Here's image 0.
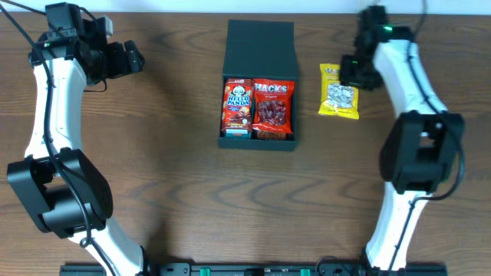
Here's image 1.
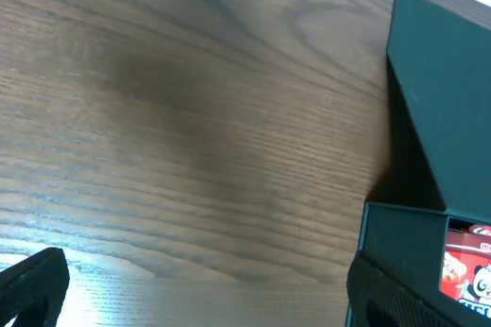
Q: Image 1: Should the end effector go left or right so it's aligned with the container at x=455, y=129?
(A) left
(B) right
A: (B)
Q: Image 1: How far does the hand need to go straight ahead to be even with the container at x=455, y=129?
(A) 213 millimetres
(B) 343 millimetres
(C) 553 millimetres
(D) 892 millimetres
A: (A)
